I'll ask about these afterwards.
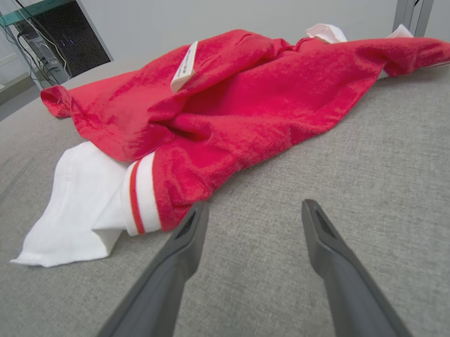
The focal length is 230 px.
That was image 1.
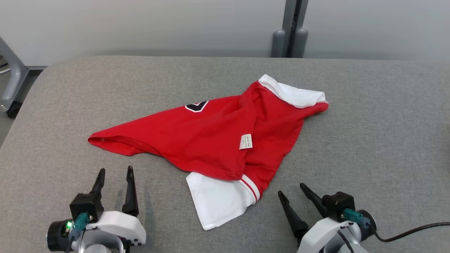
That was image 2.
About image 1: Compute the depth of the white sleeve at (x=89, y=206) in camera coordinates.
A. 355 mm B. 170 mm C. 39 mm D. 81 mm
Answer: B.
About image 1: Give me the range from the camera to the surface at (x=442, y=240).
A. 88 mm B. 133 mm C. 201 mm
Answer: A.
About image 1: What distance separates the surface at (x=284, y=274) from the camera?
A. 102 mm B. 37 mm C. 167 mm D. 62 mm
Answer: A.
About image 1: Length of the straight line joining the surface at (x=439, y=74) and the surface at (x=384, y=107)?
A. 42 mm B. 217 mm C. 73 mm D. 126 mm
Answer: C.
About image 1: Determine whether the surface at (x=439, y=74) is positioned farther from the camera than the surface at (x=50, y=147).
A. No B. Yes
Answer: A.
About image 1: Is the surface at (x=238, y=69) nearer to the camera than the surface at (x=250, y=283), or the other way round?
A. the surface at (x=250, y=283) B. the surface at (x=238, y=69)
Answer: A.
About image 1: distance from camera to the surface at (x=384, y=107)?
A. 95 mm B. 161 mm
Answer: B.
